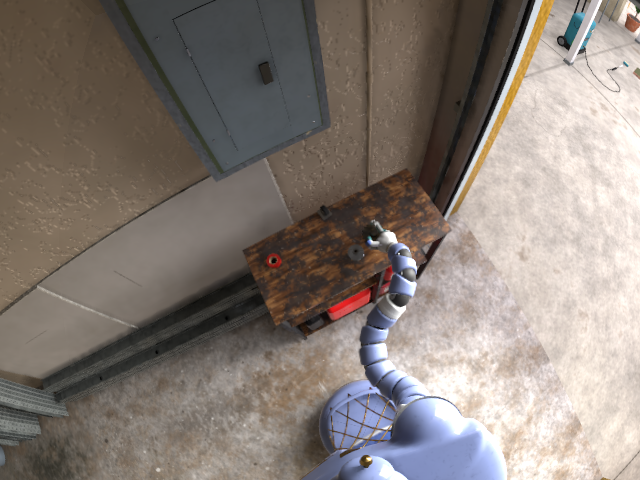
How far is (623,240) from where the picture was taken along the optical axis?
6.890 feet

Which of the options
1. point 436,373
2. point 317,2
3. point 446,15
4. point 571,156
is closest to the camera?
point 317,2

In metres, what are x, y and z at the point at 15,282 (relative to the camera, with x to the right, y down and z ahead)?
(-1.441, 0.201, 1.095)

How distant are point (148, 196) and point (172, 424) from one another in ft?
5.764

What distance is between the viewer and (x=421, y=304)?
2.159 meters

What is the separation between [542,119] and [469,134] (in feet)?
6.677

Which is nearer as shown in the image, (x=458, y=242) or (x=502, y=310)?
(x=502, y=310)

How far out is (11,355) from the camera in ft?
4.745

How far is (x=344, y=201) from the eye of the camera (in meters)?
1.568

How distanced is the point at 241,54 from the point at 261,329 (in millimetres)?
1830

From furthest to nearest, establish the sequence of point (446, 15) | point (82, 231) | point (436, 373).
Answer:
1. point (436, 373)
2. point (82, 231)
3. point (446, 15)

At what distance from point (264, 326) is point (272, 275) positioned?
34.95 inches

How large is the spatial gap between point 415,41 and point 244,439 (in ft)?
8.052

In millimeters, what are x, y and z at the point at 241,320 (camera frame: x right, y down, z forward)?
(-527, 541, 2144)

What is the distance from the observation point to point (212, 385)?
2089mm

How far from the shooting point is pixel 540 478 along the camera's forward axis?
1.546m

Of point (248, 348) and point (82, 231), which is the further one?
point (248, 348)

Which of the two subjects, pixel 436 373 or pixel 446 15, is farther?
pixel 436 373

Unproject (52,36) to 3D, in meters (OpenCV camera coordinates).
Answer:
(-0.663, -0.504, 0.521)

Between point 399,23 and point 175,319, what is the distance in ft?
6.717

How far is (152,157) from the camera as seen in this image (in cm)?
104.9

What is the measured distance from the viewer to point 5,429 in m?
1.638

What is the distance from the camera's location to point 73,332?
64.11 inches
